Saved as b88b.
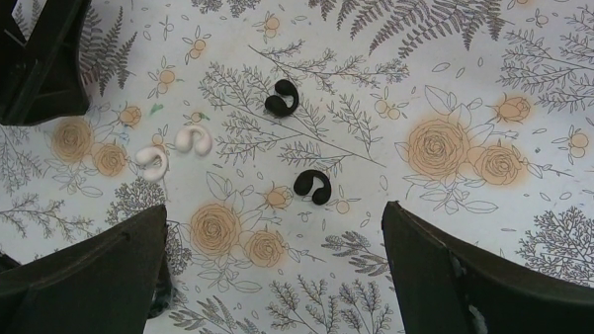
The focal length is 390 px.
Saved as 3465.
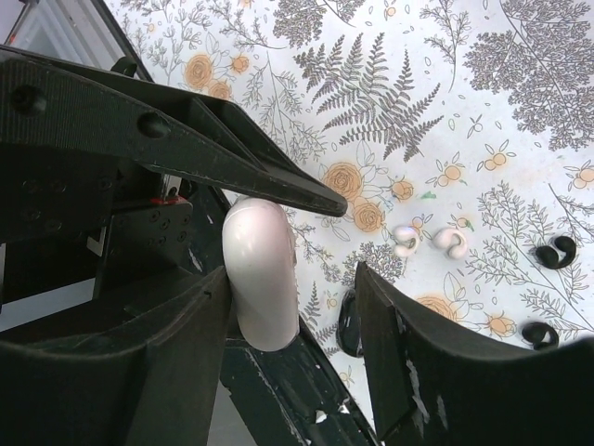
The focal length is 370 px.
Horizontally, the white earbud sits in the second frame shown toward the right.
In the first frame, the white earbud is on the left.
